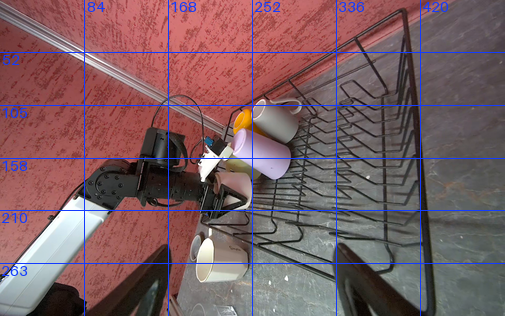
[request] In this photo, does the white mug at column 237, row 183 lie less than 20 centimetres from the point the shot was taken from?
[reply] No
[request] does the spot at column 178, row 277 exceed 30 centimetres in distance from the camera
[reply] Yes
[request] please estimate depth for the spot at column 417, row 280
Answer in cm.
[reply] 22.1
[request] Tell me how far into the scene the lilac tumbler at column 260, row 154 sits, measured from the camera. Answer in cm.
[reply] 38.4
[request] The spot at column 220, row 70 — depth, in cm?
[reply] 58.8
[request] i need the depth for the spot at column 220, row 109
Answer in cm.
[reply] 81.2
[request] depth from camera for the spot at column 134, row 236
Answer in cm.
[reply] 68.0
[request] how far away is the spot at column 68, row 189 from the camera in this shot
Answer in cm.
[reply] 59.1
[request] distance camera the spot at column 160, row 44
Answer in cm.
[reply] 55.0
